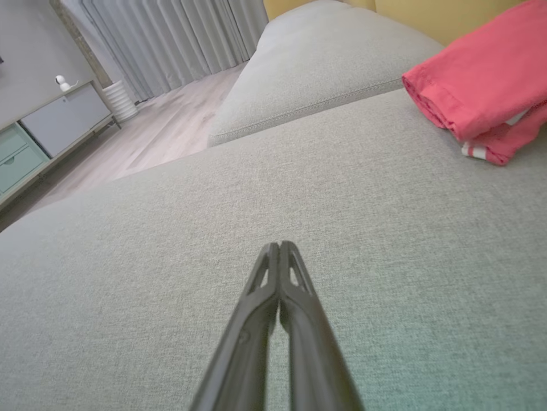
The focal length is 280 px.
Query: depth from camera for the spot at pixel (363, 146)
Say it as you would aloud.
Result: Two hundred seventy-five millimetres
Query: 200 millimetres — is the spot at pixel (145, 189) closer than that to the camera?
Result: No
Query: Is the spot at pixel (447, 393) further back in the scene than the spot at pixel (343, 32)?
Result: No
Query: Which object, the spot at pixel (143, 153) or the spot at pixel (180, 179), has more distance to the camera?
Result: The spot at pixel (143, 153)
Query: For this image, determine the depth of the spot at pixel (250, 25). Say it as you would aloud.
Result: Three thousand two hundred forty-seven millimetres
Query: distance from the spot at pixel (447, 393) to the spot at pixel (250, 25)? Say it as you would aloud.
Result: Three thousand seven hundred sixty-six millimetres
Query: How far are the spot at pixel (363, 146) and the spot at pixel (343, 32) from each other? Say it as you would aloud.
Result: Seven hundred twenty-eight millimetres
